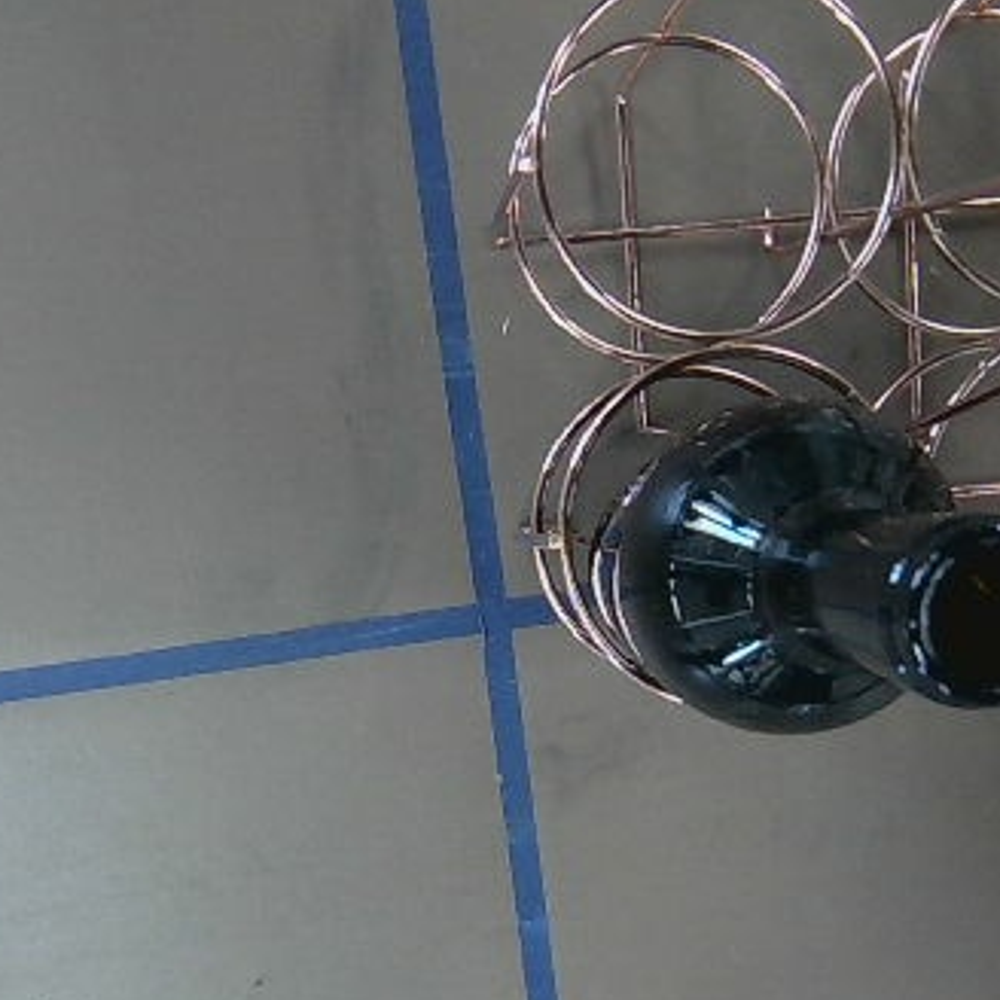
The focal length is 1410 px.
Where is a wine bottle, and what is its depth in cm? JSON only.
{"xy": [797, 577], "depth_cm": 25.8}
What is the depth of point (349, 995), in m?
0.466
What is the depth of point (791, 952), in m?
0.470
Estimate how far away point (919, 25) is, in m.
0.429
